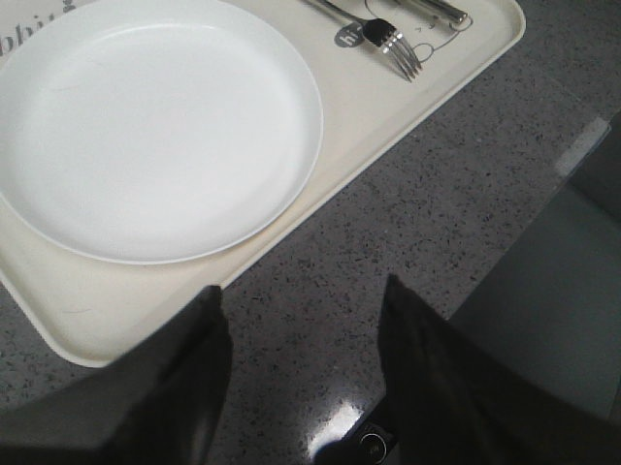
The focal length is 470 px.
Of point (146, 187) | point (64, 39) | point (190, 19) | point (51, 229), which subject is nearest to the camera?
point (51, 229)

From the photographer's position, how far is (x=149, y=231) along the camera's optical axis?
0.259m

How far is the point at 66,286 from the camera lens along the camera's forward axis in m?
0.243

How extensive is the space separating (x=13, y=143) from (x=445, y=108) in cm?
26.3

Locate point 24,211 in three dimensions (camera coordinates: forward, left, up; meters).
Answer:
(0.243, 0.145, 0.000)

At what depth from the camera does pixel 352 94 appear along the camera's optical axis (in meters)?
0.317

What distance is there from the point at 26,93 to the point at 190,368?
257 millimetres

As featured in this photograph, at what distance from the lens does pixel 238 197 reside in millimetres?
274

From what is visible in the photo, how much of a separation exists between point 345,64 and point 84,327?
227 millimetres

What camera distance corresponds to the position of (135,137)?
28.3 centimetres

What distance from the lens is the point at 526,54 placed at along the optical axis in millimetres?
351

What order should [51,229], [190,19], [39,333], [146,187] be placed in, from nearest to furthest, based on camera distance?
[39,333], [51,229], [146,187], [190,19]

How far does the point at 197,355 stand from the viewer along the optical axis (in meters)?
0.093

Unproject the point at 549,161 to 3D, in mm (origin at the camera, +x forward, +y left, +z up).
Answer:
(313, -155, 33)

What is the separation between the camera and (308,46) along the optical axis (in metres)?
0.329

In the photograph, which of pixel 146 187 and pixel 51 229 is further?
pixel 146 187

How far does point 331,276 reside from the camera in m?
0.262

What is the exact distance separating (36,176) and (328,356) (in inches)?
7.36

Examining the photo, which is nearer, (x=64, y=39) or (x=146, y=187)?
(x=146, y=187)

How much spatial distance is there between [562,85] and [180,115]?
0.265 metres

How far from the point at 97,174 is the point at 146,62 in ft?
0.279

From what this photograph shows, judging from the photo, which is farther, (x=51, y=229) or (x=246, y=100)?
(x=246, y=100)

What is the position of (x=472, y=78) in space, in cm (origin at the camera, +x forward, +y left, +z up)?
(33.4, -11.2, 9.2)
